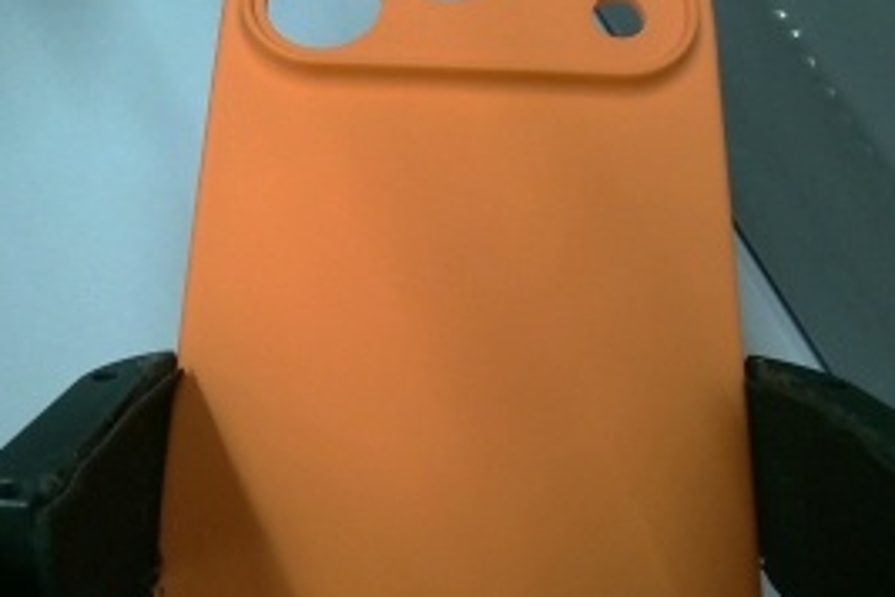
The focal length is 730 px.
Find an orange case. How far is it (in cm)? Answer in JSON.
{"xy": [457, 541], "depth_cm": 7.8}
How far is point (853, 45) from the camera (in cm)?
17.7
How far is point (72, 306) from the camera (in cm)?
16.3
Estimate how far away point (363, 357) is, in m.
0.083
